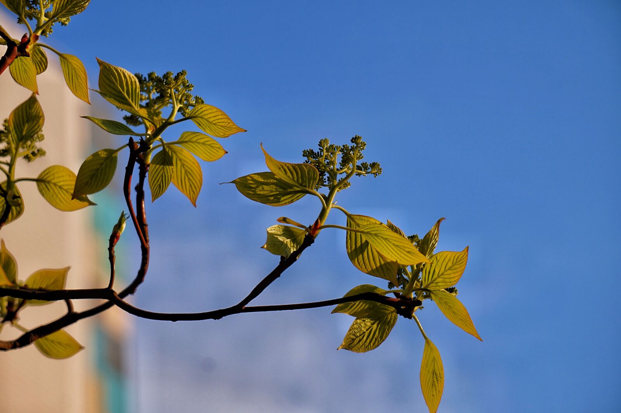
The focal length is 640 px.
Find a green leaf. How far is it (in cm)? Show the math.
Location: (268, 189)
Opposite edges: (226, 182), (303, 196)
Size in the image = √((303 − 226)² + (196 − 182)²) = 78 px
True size ≈ 5.6 cm
Depth = focal length × true size / size in the image = 640 × 5.6 / 78 = 45.9 cm
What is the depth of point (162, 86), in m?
0.466
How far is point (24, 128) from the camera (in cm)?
54.5
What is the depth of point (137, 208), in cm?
43.8
